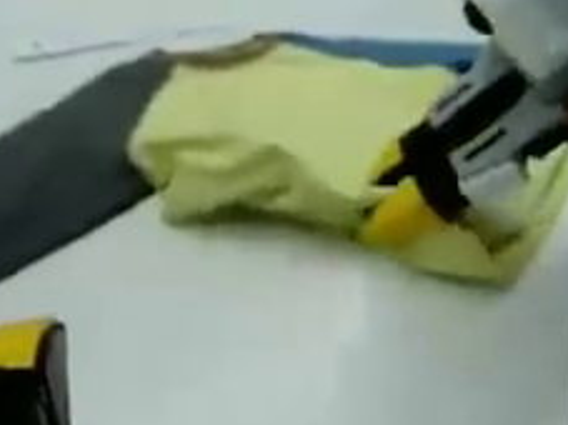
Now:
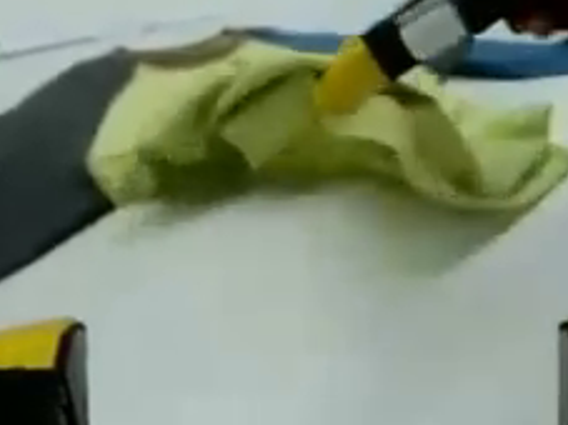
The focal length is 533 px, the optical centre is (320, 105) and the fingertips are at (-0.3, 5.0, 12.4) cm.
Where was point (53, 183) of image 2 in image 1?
[96, 173]
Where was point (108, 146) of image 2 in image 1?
[149, 136]
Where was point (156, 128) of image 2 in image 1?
[195, 123]
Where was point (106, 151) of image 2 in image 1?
[147, 140]
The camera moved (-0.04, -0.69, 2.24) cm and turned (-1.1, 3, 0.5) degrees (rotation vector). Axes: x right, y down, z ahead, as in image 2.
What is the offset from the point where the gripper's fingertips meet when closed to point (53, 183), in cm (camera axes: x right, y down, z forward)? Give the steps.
Match in image 1: (96, 173)
Lens distortion: too large to triangulate
Depth by eye: about 29.1 cm
Right of the camera: about -16.1 cm
Down from the camera: about 4.7 cm
From the fingertips = (right, down, depth) - fingertips = (-16.1, 4.7, 29.1) - (-0.3, 5.0, 12.4) = (-15.8, -0.3, 16.7) cm
Between the fingers? no
